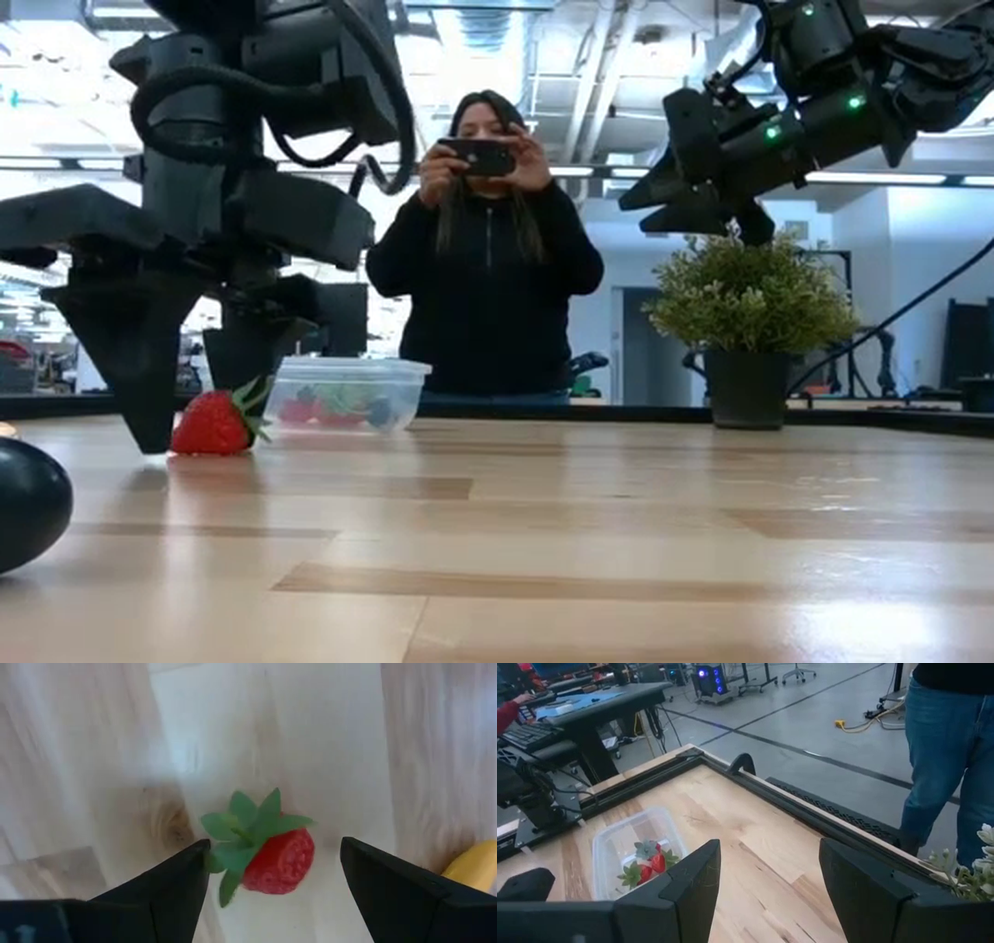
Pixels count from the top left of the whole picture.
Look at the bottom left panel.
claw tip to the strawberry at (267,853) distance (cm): 0.8
